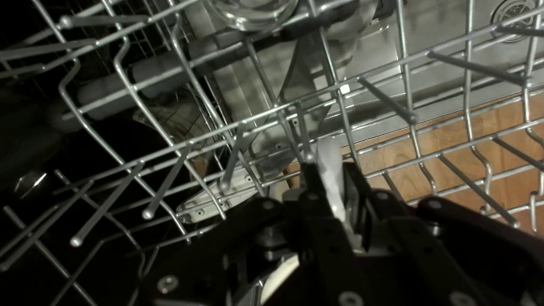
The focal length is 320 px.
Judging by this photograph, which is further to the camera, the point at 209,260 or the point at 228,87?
the point at 228,87

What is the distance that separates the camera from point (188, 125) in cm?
53.6

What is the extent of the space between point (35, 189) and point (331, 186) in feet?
0.71

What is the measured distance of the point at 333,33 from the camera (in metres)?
0.23

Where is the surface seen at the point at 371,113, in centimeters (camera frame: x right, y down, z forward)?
(20.2, -8.1, 64.1)

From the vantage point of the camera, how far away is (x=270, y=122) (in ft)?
0.74

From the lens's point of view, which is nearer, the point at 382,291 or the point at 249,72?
the point at 382,291

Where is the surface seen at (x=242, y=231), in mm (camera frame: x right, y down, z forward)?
(-10, 26, 104)

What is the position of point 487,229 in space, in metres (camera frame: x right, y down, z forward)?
(0.072, 0.026, 0.105)

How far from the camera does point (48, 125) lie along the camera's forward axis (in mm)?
214

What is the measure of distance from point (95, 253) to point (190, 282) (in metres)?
0.24

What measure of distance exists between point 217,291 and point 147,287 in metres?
0.02

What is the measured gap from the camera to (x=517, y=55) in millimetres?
584

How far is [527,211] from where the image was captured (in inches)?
37.53

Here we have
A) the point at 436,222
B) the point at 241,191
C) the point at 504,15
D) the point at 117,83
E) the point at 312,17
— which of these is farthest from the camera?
the point at 504,15

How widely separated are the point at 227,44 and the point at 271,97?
0.141ft

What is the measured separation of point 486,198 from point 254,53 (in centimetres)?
16.5

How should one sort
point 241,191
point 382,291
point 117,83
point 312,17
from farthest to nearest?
1. point 241,191
2. point 117,83
3. point 312,17
4. point 382,291

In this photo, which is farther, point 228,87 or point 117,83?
point 228,87

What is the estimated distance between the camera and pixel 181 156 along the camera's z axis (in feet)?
0.68

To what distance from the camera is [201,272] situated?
3.42 inches

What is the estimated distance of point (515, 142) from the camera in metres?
0.83
